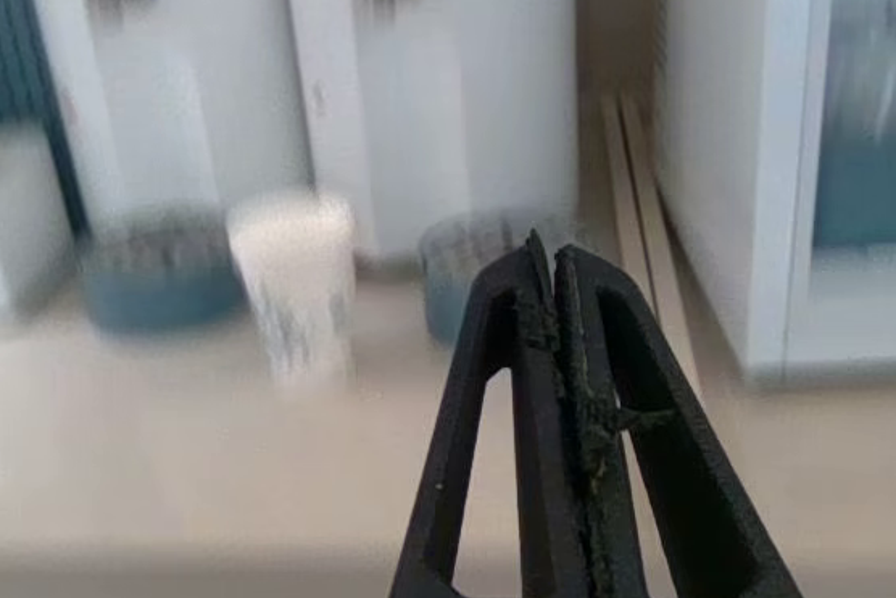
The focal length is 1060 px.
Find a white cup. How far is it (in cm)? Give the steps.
Pixel: (292, 226)
Edges: (289, 192), (294, 389)
Span in pixels = √((294 - 289)² + (389 - 192)²) = 197 px
Real span ≈ 12.3 cm
Distance = focal length · real span / span in pixels = 1060 · 12.3 / 197 = 66.2 cm
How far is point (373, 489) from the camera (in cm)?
55.4
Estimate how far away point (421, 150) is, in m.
0.722
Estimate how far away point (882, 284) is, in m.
0.611
